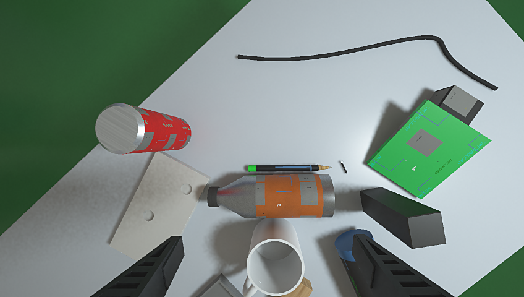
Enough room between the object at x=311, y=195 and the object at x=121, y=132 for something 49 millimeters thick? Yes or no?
Yes.

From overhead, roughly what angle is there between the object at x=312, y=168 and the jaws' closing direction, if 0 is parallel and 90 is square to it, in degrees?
0

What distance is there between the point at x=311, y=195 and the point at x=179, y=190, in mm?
206

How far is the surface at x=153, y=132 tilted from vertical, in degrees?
0

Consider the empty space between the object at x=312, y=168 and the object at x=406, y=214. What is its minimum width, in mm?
57

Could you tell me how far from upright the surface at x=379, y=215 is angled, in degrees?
0

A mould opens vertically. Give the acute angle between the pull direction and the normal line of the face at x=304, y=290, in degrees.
1

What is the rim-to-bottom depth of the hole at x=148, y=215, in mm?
8

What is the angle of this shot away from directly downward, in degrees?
3

